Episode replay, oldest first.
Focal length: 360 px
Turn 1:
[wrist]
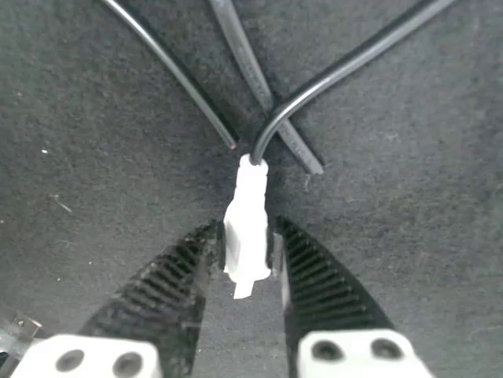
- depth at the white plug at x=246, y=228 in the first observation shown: 0.117 meters
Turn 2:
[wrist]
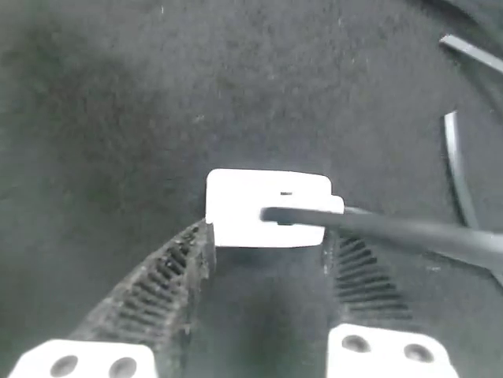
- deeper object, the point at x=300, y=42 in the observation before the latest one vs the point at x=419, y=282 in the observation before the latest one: The point at x=419, y=282 in the observation before the latest one
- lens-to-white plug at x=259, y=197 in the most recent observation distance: 0.133 meters
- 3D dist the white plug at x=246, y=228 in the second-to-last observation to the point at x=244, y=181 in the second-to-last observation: 0.016 meters
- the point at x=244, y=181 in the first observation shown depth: 0.111 meters
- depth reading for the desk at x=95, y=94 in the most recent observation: 0.143 meters
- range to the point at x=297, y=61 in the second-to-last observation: 0.093 meters
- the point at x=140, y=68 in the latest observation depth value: 0.145 meters
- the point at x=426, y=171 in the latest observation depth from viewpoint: 0.166 meters
